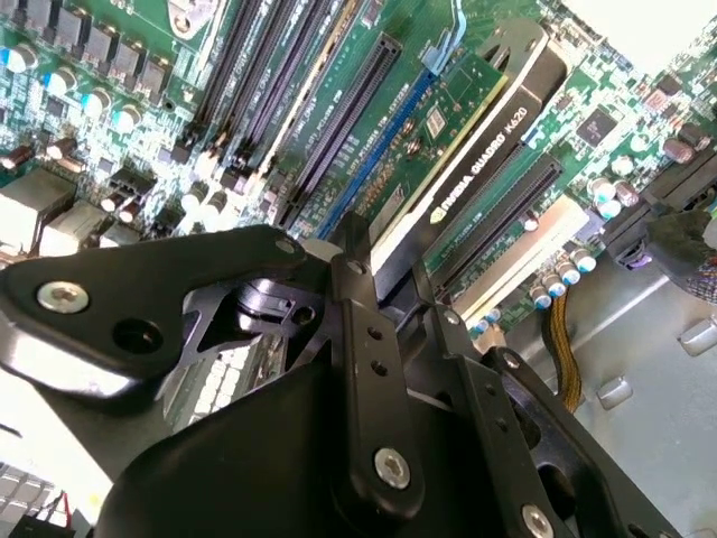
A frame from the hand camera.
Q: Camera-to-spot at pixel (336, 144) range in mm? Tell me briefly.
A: 181 mm or so.
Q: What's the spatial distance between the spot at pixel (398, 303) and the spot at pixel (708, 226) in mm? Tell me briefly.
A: Approximately 108 mm.
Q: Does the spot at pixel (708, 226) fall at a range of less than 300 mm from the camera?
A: yes
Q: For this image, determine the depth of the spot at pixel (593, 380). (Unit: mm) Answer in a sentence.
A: It's roughly 190 mm from the lens.
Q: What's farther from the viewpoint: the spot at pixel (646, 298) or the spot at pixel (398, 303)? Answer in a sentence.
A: The spot at pixel (646, 298) is further.
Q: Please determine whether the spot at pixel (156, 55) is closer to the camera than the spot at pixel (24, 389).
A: no
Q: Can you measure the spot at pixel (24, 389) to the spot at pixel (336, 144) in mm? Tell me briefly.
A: Roughly 143 mm in a straight line.
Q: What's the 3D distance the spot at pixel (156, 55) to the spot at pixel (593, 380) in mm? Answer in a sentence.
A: The distance is about 222 mm.
